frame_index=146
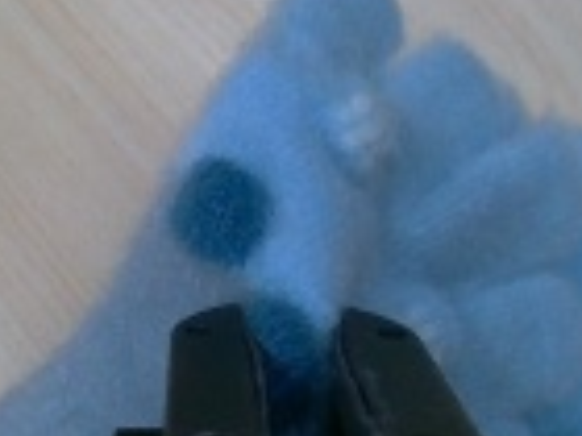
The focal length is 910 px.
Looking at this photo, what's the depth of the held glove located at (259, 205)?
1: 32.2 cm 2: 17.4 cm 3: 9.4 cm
3: 9.4 cm
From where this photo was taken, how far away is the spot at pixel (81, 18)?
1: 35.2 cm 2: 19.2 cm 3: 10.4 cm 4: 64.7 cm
2: 19.2 cm
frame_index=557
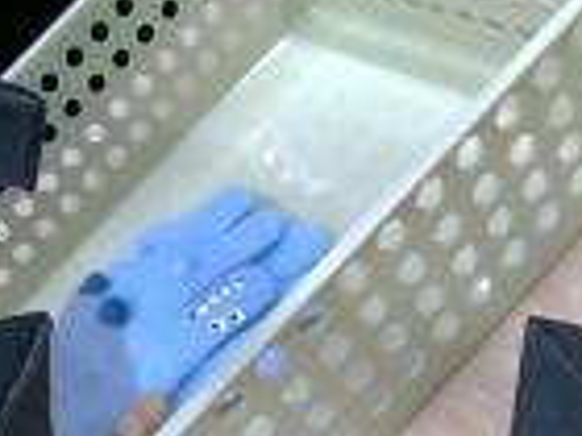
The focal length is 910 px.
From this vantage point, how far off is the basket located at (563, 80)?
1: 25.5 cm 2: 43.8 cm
1: 25.5 cm
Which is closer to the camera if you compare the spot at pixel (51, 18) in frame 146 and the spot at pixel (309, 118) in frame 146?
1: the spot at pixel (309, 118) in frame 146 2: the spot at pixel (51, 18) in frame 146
1: the spot at pixel (309, 118) in frame 146
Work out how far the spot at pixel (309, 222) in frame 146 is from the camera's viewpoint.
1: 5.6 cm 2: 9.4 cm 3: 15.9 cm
2: 9.4 cm
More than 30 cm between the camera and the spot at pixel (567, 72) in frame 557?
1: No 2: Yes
1: No
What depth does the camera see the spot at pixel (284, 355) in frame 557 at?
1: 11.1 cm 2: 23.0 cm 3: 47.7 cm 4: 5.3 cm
2: 23.0 cm
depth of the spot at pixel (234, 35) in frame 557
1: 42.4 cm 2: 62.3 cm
1: 42.4 cm
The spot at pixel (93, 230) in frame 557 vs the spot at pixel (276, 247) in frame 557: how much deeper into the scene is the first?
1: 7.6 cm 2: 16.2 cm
1: 7.6 cm
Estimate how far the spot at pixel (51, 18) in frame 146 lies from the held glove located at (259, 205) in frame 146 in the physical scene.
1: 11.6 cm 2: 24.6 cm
1: 11.6 cm
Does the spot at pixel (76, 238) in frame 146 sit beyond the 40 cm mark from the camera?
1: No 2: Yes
1: No
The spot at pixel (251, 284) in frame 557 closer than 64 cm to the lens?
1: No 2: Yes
2: Yes
